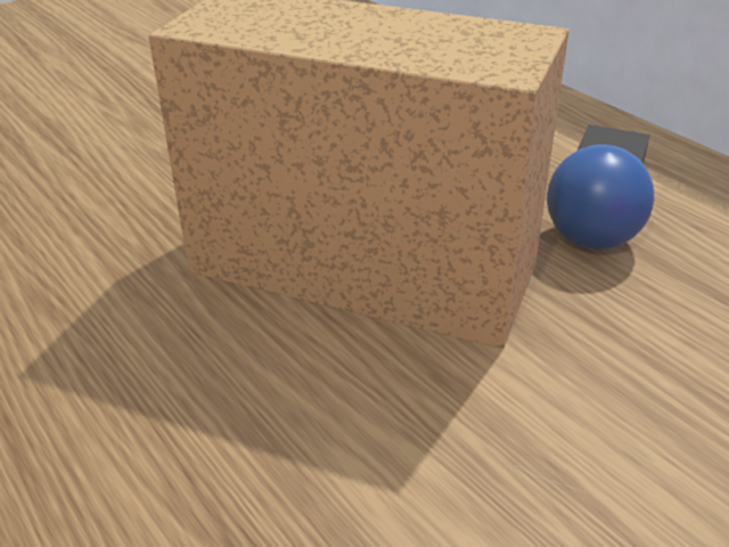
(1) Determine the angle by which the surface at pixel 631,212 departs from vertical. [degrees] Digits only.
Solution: 13
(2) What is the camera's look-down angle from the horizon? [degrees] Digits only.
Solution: 37
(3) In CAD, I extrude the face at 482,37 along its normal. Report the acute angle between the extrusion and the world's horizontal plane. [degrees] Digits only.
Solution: 90
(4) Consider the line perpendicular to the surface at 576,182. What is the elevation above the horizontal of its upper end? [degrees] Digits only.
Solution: 39
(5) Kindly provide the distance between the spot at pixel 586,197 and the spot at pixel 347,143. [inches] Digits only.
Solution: 6.5
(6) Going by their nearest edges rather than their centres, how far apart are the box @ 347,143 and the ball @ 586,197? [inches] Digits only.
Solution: 0.7
